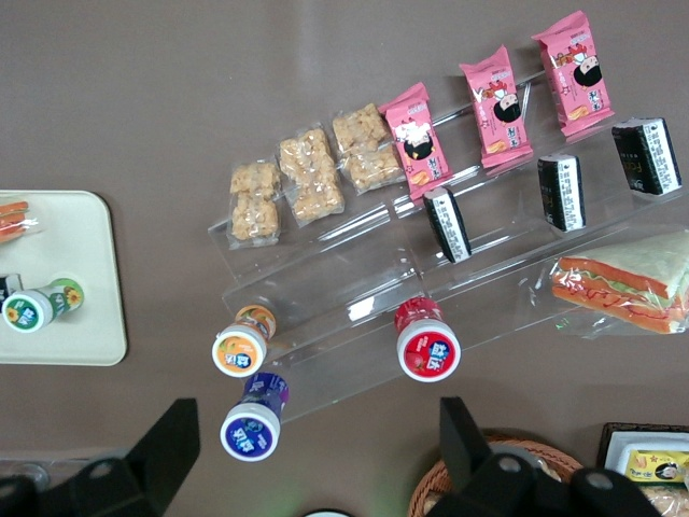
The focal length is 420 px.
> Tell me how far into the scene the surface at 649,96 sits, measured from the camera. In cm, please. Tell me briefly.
The depth of the surface at 649,96 is 51.9cm.
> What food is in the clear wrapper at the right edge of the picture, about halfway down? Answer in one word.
Sandwich
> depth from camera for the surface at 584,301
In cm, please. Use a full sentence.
From where the picture was taken, the surface at 584,301 is about 39.6cm away.
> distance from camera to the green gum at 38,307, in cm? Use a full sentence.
Relative to the camera, the green gum at 38,307 sits at a depth of 53.2cm.
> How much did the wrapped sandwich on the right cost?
The photo doesn't show a price for the sandwich, so I can't tell.
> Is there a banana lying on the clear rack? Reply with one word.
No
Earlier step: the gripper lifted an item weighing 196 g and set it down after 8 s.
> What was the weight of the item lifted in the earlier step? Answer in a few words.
It weighed 196 g
